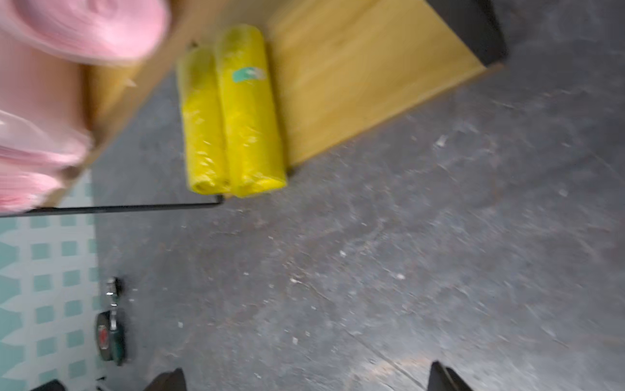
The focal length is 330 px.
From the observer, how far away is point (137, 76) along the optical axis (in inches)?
5.32

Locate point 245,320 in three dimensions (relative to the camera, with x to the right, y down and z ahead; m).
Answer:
(-0.077, 0.133, 0.362)

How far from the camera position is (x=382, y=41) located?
24.9cm

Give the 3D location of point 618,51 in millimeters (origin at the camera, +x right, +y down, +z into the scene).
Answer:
(155, -67, 173)

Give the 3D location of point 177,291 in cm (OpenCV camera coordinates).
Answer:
(-19.8, 13.1, 46.1)

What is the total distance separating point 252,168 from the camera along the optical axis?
0.900ft

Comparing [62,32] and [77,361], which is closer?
[62,32]

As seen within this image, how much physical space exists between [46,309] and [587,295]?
85.1 cm

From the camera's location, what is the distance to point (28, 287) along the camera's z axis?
62.4 centimetres

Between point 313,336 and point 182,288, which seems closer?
point 313,336

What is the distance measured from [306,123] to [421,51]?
0.107m

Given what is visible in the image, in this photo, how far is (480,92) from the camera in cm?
21.3

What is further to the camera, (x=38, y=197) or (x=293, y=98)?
(x=293, y=98)

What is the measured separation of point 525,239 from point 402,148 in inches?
3.80

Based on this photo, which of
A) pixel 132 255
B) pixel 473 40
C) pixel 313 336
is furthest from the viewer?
pixel 132 255

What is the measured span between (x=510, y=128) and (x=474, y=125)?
0.020m

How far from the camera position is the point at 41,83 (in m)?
0.138

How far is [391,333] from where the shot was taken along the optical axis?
25.0cm

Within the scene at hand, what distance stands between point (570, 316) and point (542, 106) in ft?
0.363

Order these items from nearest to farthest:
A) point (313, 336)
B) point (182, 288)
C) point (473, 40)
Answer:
point (473, 40), point (313, 336), point (182, 288)

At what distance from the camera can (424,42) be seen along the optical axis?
0.754 feet

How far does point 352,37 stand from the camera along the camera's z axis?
0.265 m

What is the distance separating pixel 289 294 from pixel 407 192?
15.3 cm
